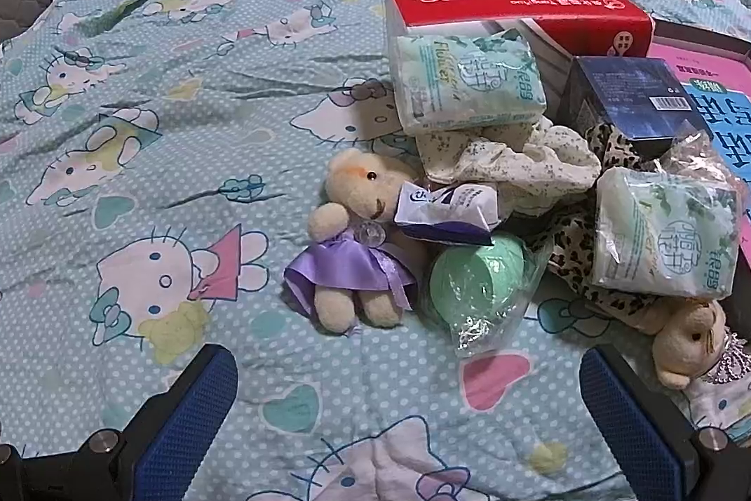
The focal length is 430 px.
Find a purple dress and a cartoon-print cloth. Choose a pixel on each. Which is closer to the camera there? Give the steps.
Purple dress: at (343, 262), depth ≈ 20.1 cm
Cartoon-print cloth: at (113, 199), depth ≈ 23.6 cm
Compare the depths: 20.1 < 23.6
Closer to the camera: purple dress
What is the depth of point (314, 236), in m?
0.210
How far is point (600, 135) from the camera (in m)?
0.212
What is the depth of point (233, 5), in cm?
39.6
